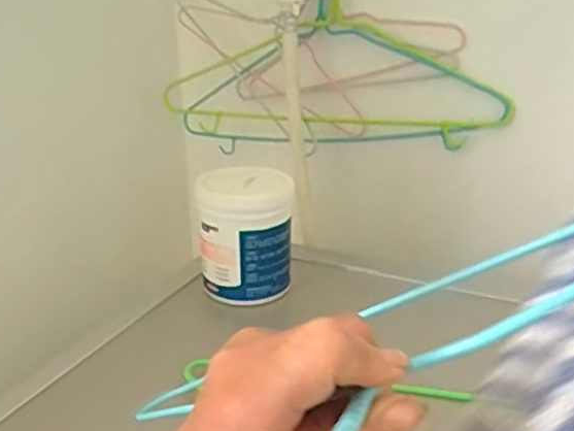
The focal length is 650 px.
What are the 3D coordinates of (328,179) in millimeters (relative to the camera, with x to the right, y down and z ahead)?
(55, -46, 876)

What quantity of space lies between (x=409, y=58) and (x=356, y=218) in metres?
0.211

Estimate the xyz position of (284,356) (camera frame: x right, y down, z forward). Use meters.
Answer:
(-0.001, 0.048, 0.215)

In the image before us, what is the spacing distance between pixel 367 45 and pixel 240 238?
36.8 centimetres

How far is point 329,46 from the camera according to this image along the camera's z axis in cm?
87.0

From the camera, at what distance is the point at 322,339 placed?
21.0 centimetres

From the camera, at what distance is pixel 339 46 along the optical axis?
864 mm

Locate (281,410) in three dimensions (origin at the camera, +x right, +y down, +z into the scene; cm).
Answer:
(-0.2, 6.6, 21.3)

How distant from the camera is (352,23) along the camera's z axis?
847 mm

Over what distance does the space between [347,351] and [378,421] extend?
1.47 inches

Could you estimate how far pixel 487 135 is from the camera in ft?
2.687

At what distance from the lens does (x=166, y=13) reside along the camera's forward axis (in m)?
1.105

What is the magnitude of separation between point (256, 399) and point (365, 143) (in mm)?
689

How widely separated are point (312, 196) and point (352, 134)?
98 millimetres

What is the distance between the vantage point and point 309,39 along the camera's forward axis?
86.7 centimetres

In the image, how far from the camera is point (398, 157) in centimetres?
86.2

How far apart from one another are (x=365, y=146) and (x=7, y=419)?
1.863ft

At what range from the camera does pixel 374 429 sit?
0.226m
